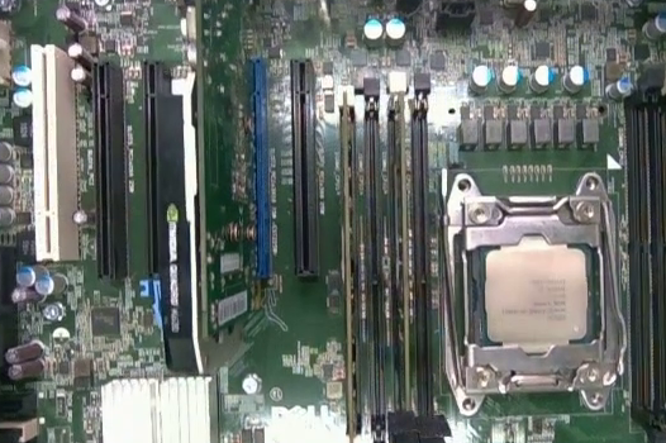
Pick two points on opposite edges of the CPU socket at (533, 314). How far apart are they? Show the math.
Physical size ≈ 8.3 cm
Opposite edges: (530, 196), (536, 391)
Size in pixels = √((536 - 530)² + (391 - 196)²) = 195 px
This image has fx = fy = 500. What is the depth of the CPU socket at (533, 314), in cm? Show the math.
Depth = focal length · physical size / size in pixels = 500 · 8.3 / 195 = 21.3 cm
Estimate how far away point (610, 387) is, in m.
0.217
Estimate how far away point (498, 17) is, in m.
0.218
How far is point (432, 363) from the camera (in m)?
0.215
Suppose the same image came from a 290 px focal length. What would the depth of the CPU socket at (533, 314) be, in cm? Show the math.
Depth = focal length · physical size / size in pixels = 290 · 8.3 / 195 = 12.3 cm
